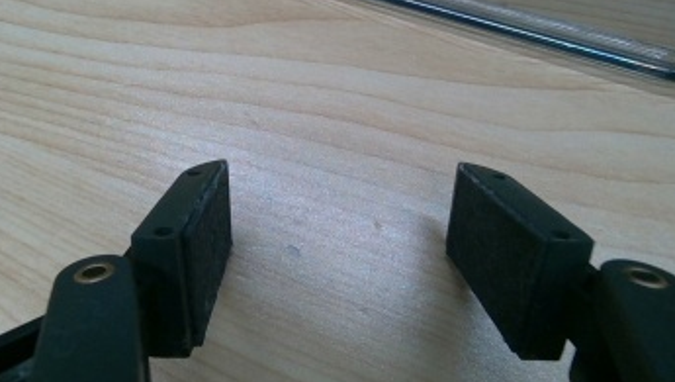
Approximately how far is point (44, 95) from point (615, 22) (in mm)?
191

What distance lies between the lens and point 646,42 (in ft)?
0.487

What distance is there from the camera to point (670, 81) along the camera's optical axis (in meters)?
0.141

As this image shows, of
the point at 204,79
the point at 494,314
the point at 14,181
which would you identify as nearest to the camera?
the point at 494,314

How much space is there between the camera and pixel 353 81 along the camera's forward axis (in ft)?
0.438

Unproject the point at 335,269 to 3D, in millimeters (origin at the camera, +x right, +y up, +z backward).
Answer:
(-1, -19, -105)

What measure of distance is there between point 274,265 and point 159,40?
88 millimetres

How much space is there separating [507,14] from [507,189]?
0.316 ft

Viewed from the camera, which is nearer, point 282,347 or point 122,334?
point 122,334

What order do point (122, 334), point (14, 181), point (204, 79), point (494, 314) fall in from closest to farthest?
point (122, 334), point (494, 314), point (14, 181), point (204, 79)

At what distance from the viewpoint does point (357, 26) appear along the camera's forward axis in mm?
145

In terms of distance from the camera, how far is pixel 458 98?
0.435 ft

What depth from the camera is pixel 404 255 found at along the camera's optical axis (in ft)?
0.353

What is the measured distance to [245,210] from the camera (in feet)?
0.362

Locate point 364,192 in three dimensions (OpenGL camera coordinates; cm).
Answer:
(0.7, 0.0, -11.5)

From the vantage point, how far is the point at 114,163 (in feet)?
0.373

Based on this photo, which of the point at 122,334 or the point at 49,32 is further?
the point at 49,32

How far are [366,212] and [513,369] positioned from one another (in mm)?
48

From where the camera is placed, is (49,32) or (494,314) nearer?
(494,314)

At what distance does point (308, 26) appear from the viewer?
14.4cm

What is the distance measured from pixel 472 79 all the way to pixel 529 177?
3.7 centimetres

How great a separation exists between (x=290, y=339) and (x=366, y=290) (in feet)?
0.069

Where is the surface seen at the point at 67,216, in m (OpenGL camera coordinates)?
(-0.070, -0.007, -0.106)
